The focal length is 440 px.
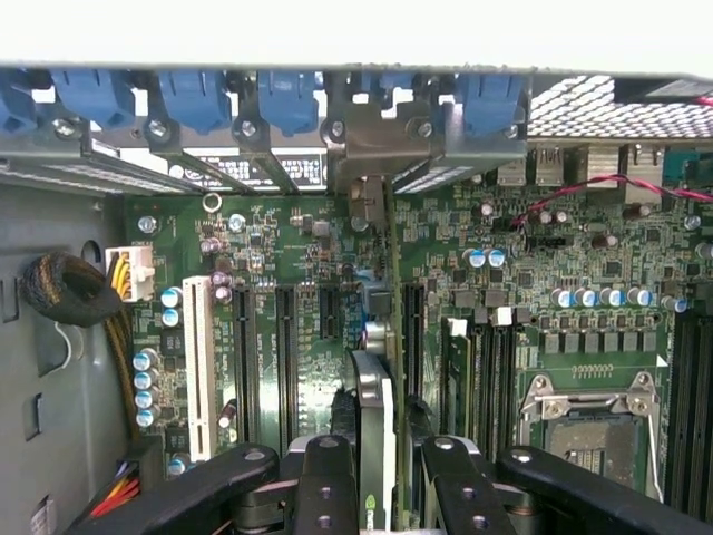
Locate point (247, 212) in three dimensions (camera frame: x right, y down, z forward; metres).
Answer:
(-0.051, -0.029, 0.208)

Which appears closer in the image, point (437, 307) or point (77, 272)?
point (77, 272)

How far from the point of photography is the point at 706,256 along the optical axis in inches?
8.82

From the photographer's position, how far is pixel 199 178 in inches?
6.45

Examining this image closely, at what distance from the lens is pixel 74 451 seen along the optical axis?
17.5 centimetres

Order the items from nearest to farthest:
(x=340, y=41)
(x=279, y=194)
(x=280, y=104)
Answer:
1. (x=340, y=41)
2. (x=280, y=104)
3. (x=279, y=194)

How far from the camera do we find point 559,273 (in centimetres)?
22.0

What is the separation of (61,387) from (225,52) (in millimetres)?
162

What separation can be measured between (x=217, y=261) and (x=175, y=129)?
0.12m

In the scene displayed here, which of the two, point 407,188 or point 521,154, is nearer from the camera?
point 521,154

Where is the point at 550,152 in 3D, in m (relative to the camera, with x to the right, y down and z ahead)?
(0.088, -0.054, 0.197)

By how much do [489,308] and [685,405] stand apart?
0.12 meters

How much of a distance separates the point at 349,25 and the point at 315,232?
0.496ft

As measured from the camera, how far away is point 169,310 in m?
0.20

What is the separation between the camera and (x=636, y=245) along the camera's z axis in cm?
22.2

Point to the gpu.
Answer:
(375,390)

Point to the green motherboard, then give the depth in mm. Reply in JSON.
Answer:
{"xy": [536, 256], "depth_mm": 219}

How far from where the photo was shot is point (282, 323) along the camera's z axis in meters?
0.21

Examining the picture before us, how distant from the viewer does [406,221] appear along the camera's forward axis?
213mm
